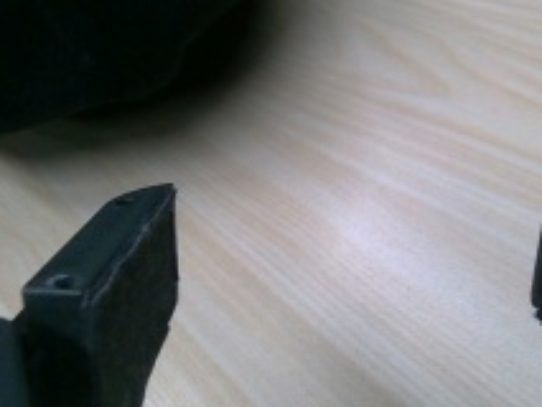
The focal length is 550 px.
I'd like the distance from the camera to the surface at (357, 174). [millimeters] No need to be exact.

201 mm.

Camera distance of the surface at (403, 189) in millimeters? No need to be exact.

191 mm.

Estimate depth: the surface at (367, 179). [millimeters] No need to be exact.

199 mm.

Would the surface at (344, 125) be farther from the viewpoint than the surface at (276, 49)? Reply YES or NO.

NO.

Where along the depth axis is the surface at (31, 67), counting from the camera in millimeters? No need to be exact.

197 mm.

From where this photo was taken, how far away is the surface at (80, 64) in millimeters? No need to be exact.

197 mm.

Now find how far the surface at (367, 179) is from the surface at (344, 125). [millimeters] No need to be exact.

30 mm.

